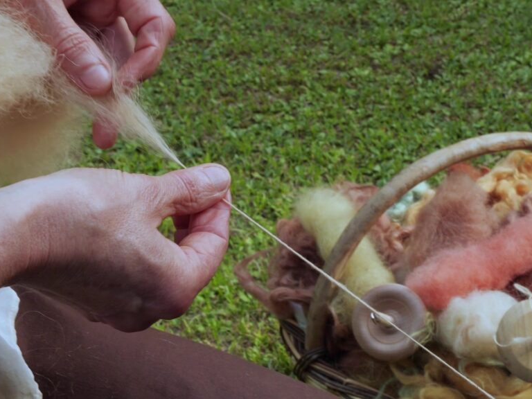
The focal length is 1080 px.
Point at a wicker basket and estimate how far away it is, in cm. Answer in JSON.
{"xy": [360, 226], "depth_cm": 101.1}
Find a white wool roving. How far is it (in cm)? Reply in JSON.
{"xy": [326, 235], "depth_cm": 114.6}
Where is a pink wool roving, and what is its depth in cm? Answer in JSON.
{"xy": [484, 261], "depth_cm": 108.2}
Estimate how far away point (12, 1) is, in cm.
88.0
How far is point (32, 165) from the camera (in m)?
0.993
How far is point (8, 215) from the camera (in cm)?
71.9
